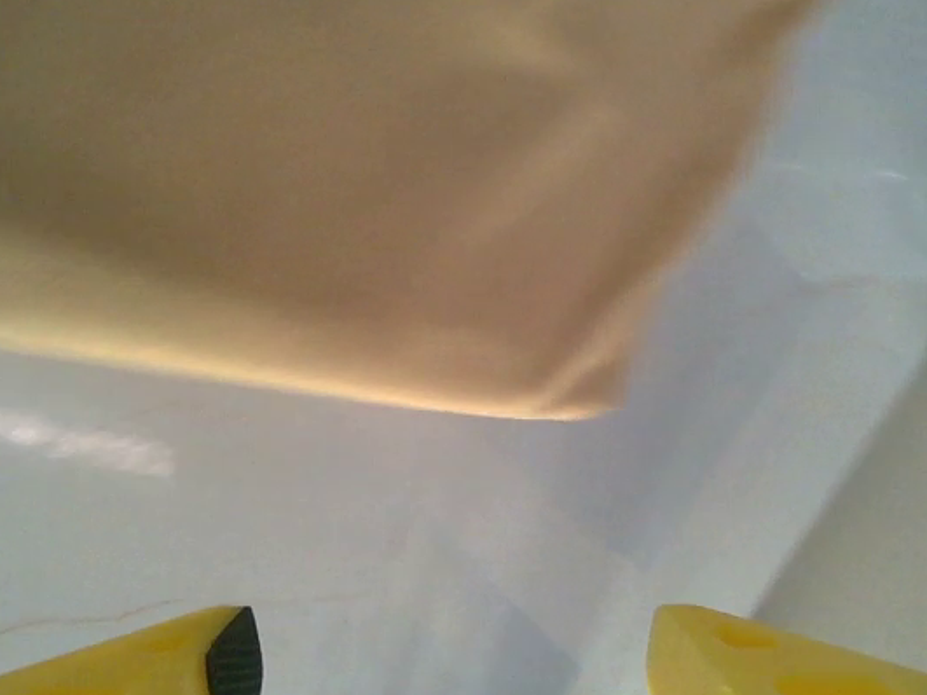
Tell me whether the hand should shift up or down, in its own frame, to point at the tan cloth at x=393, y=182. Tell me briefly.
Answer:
Go up.
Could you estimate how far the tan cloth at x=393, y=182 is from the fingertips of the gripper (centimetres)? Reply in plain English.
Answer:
Straight-line range from the fingertips to the tan cloth: 12.4 centimeters.
